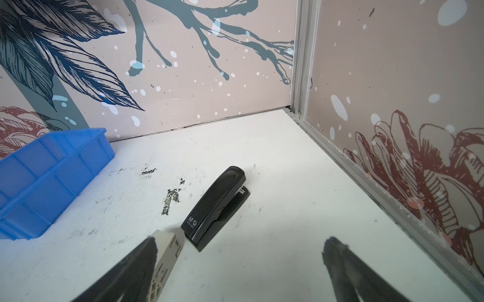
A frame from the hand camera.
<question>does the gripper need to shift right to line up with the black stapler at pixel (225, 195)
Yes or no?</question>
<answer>No</answer>
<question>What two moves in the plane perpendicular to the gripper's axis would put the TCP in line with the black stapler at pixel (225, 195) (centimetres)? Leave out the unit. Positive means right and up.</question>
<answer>[-1.9, -5.5]</answer>
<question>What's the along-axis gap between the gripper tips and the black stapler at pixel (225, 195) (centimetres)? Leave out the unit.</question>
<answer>10.3</answer>
